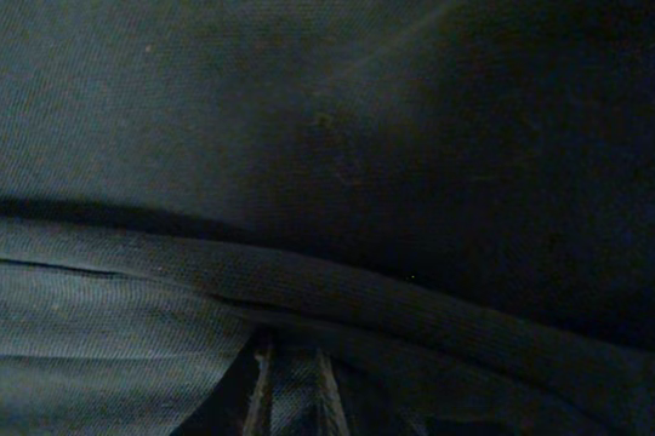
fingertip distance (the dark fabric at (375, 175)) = 0.048 meters
